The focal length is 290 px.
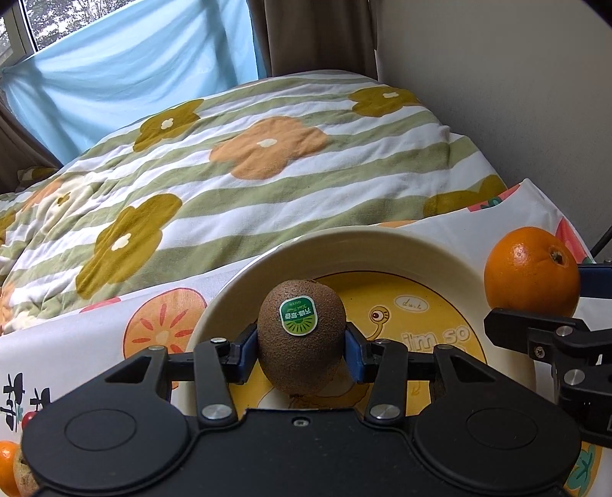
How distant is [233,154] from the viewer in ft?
2.100

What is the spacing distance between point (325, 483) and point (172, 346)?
0.578 feet

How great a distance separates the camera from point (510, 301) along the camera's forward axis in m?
0.102

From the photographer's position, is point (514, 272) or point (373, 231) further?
point (373, 231)

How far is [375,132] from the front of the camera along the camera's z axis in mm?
625

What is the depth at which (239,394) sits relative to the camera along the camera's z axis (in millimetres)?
157

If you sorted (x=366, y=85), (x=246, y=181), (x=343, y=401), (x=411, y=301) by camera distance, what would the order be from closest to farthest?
(x=343, y=401) → (x=411, y=301) → (x=246, y=181) → (x=366, y=85)

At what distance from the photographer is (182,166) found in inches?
25.35

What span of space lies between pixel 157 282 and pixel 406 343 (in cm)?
41.1

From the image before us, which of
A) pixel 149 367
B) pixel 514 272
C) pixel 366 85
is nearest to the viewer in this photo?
pixel 149 367

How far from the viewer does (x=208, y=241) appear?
0.479 m

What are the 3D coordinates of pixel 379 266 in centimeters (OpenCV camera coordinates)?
(5.3, 0.1, 18.9)

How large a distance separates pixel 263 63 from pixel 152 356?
1.361m

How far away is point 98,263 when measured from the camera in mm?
501

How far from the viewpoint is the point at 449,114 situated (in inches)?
30.44

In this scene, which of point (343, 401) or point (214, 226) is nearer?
point (343, 401)

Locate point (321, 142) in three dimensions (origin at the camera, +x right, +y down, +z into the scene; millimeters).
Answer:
(48, -291, 631)

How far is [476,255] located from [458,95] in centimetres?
80.4

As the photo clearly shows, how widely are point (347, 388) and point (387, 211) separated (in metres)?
0.374

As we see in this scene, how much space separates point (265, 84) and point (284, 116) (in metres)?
0.266

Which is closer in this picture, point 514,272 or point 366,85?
point 514,272

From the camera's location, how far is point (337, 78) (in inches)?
34.83

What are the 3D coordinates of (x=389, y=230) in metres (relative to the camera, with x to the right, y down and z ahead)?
(0.057, -0.022, 0.178)
